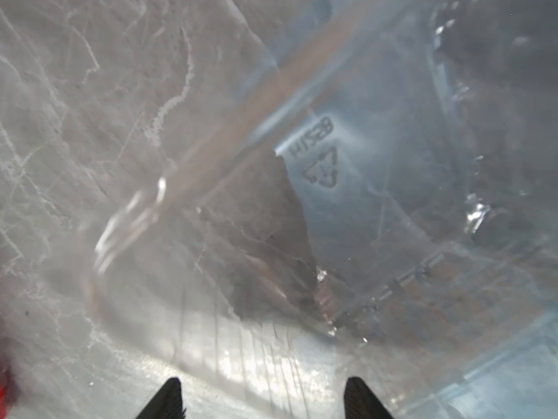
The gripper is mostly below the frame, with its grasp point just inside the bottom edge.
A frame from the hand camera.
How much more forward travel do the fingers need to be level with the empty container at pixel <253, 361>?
0.9in
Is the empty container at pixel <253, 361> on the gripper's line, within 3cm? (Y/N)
Y
